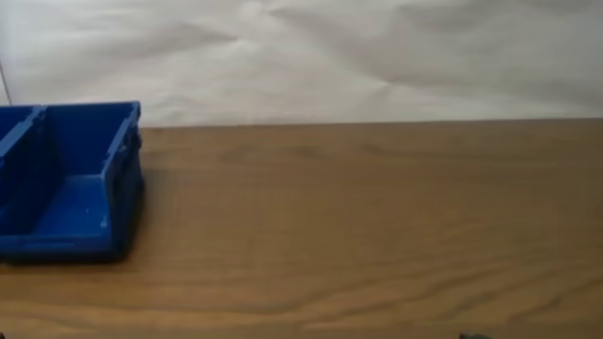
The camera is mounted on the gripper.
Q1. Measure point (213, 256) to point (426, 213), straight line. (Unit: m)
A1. 0.202 m

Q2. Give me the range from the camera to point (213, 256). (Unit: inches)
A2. 15.0 in

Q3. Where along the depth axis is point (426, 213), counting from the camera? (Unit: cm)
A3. 45.8 cm

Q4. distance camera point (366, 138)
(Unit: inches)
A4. 23.7 in

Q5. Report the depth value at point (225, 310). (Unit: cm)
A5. 32.9 cm

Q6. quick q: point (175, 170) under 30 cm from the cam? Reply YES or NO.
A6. NO

